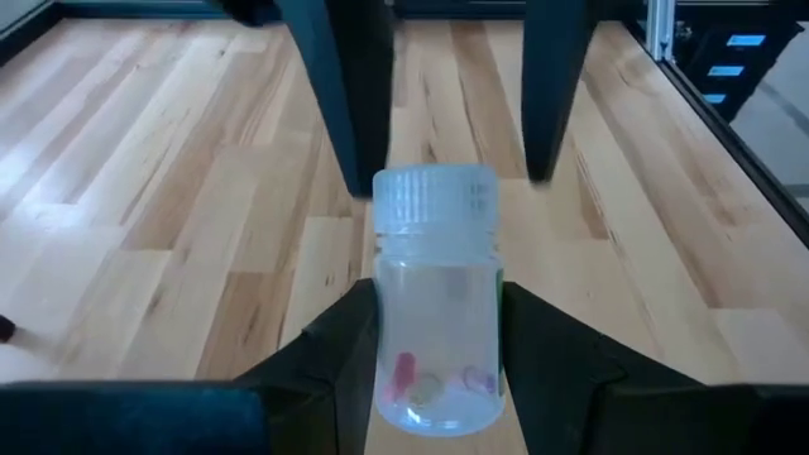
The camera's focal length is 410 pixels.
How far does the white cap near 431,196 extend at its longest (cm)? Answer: 3.1 cm.
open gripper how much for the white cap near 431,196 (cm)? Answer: 1.5 cm.
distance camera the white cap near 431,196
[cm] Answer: 9.8 cm.
